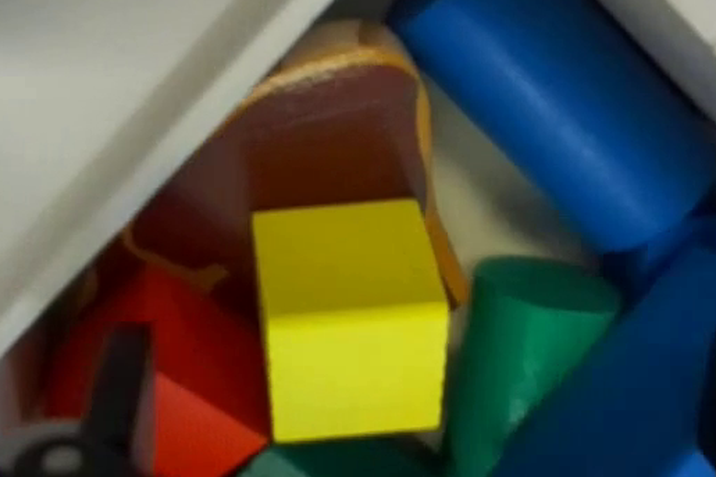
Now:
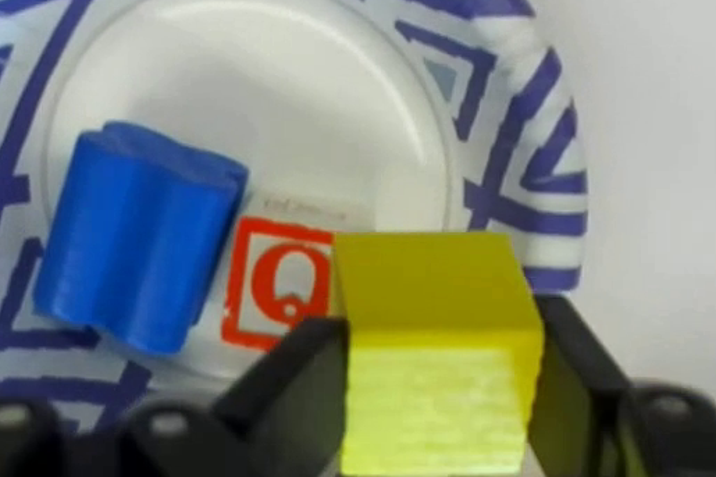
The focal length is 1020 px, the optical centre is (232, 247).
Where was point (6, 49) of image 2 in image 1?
out of view
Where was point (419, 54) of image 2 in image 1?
out of view
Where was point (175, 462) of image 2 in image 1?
on the gripper
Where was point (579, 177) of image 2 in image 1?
out of view
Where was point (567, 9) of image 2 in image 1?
out of view
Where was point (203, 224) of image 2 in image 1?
out of view
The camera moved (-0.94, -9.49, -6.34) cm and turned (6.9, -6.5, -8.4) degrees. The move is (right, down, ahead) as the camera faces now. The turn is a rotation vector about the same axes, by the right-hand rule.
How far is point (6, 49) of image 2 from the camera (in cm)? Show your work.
In image 1: out of view, so can't triangulate
Depth ≈ 22.3 cm
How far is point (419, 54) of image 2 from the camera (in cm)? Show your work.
In image 1: out of view, so can't triangulate
Depth ≈ 22.6 cm
